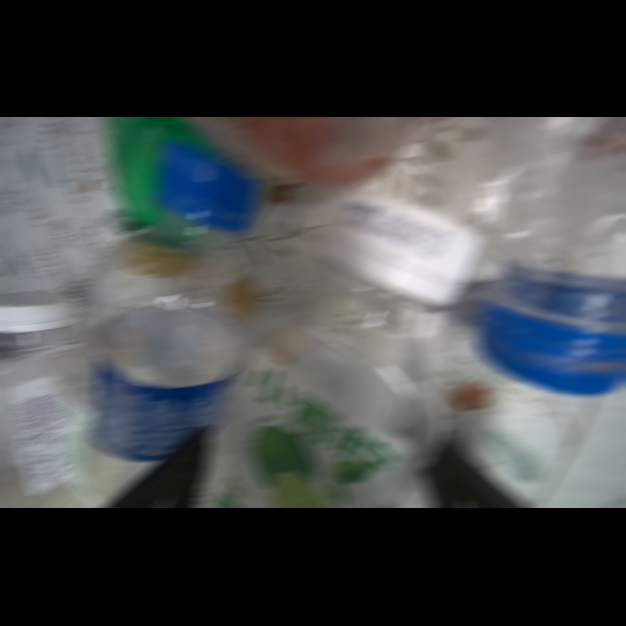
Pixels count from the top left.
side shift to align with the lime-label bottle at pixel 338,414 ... Right 0.7 cm.
